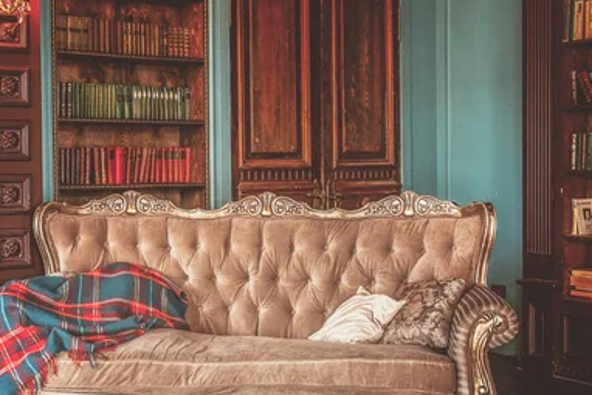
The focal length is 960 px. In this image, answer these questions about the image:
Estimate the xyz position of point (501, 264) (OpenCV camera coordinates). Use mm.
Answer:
(1321, 430, 6272)

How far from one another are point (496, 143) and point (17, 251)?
3165 millimetres

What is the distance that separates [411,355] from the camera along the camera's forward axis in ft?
12.5

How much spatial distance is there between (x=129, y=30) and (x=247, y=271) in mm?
1715

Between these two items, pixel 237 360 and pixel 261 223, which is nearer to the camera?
pixel 237 360

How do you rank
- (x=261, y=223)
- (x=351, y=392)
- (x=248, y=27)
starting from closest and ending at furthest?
(x=351, y=392) → (x=261, y=223) → (x=248, y=27)

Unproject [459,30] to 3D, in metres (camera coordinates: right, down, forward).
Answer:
(1.10, -1.13, 6.57)

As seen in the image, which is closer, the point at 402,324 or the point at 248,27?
the point at 402,324

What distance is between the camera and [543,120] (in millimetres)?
5665

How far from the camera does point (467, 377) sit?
3789 millimetres

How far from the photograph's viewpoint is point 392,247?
456cm

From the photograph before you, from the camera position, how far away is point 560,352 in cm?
553

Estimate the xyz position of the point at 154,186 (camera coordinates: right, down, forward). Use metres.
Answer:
(-0.81, -0.06, 5.48)

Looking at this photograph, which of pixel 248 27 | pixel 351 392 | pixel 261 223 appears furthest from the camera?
pixel 248 27

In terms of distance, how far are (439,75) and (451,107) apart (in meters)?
0.26

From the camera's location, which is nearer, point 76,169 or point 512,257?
point 76,169

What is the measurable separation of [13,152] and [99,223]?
0.60m

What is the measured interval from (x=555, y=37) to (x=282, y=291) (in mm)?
2301

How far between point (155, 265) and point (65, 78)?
148cm

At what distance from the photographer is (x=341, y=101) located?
6259mm

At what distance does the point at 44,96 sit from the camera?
5.05m

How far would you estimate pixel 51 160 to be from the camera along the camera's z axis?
5068mm

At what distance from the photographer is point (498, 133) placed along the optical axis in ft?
20.6
